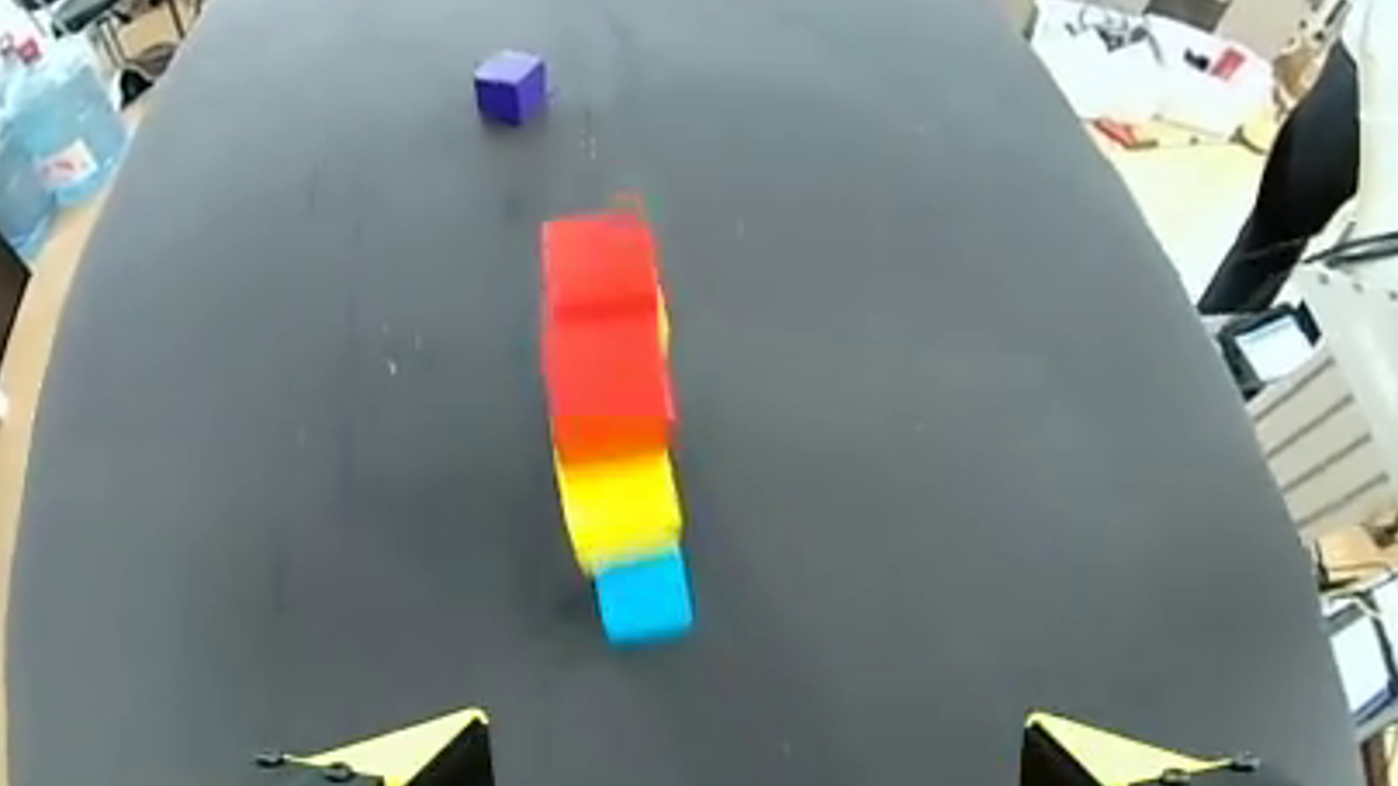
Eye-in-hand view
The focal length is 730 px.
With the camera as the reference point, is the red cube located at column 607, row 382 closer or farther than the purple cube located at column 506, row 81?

Closer

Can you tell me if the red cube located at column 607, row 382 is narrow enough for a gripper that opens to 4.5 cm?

Yep

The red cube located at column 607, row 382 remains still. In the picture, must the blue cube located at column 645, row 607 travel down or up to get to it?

Up

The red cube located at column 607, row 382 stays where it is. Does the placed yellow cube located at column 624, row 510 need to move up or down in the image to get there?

Up

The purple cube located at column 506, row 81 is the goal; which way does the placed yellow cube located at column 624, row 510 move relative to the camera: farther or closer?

Farther

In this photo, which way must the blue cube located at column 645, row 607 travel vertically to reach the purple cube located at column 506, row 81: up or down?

Up

